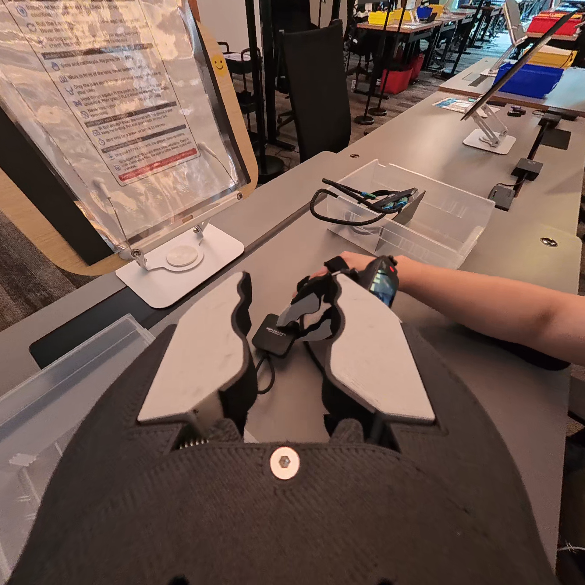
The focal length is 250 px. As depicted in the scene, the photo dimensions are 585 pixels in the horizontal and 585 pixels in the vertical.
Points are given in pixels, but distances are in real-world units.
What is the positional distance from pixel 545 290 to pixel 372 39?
4.775 metres

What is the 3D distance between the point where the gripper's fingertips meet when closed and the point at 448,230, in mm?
594

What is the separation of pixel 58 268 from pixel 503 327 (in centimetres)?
203.6

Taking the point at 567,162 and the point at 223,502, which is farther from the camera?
the point at 567,162

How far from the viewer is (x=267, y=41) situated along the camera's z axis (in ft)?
6.764

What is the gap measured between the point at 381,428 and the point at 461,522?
0.070 ft

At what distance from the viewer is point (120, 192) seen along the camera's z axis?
31.4 centimetres

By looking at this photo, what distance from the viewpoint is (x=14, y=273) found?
4.670 feet

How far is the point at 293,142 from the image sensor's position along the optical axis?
8.519 ft

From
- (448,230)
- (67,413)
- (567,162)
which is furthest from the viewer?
(567,162)

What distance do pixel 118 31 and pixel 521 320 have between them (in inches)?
24.63

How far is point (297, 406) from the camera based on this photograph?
347mm

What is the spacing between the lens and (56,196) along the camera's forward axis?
0.899 feet

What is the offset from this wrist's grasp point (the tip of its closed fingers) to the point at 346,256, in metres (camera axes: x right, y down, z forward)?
(0.084, -0.047, 0.235)

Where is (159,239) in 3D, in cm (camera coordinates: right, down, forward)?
(-18.7, -7.5, 34.4)

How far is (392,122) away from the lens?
1153 mm

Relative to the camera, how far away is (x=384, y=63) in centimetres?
347.5

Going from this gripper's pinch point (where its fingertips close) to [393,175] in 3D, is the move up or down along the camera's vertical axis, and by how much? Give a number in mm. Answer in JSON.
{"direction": "up", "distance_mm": 280}

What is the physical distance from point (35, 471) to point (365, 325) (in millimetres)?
438

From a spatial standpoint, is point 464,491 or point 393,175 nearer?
point 464,491

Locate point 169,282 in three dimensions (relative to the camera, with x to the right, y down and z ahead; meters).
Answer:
(-0.239, -0.020, 0.475)

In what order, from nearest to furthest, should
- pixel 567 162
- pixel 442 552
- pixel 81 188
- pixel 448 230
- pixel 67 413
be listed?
pixel 442 552 → pixel 81 188 → pixel 67 413 → pixel 448 230 → pixel 567 162

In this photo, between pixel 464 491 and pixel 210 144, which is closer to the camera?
pixel 464 491

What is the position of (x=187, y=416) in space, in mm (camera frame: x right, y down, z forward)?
(-27, 31, 62)

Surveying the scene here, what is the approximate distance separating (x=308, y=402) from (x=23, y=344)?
46.0 centimetres

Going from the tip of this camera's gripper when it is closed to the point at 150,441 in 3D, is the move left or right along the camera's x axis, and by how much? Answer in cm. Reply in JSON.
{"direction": "left", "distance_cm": 3.3}

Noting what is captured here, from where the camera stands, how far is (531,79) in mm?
1332
